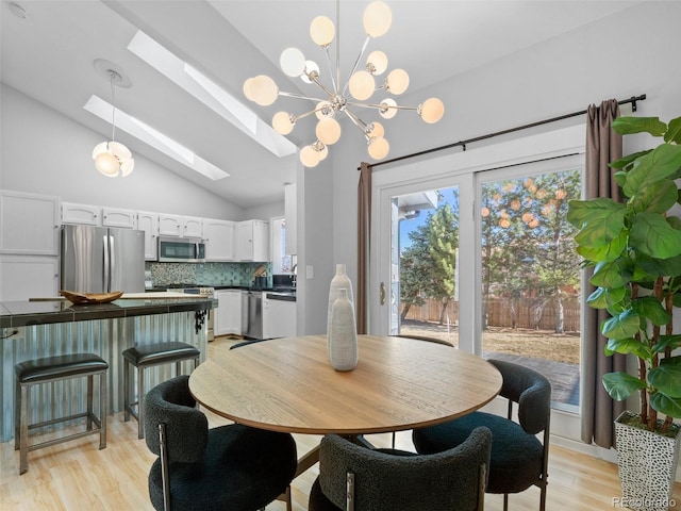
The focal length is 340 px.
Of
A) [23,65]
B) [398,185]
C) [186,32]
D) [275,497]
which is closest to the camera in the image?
[275,497]

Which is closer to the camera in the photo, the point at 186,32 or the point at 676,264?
the point at 676,264

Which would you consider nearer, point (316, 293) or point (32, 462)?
point (32, 462)

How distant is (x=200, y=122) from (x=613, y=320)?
4512mm

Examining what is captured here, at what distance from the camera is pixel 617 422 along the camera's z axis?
76.9 inches

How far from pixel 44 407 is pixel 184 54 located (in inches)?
113

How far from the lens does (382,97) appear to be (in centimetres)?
337

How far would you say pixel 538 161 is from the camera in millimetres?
2605

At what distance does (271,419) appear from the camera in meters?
1.01

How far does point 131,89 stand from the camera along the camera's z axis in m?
4.03

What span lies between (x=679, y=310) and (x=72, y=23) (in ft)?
17.6

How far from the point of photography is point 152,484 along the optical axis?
117 cm

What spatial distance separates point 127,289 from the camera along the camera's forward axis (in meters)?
4.90

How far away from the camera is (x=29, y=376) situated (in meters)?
2.04

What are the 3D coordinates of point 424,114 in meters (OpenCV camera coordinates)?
(0.42, -0.71, 1.74)

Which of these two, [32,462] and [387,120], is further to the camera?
[387,120]

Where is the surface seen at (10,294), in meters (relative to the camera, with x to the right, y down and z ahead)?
(-3.80, 0.45, 3.97)

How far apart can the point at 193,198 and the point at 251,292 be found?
6.85 ft

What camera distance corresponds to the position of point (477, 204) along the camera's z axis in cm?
293

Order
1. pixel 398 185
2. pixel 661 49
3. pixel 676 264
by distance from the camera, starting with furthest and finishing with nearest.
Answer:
pixel 398 185 → pixel 661 49 → pixel 676 264

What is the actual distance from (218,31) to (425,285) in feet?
9.41

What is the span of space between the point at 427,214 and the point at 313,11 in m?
1.89

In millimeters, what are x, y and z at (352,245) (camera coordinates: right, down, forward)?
(133, -110, 3762)
